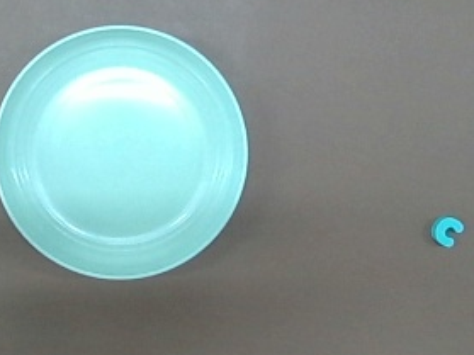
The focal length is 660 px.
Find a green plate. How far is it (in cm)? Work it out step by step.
Position in the image: (119, 153)
Edge pixels: (120, 26), (120, 279)
Size in pixels = 279 - 26 = 253 px
True size ≈ 19.8 cm
Depth = focal length · true size / size in pixels = 660 · 19.8 / 253 = 51.7 cm
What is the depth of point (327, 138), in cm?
54.5
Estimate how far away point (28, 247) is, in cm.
53.6
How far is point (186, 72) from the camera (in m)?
0.52
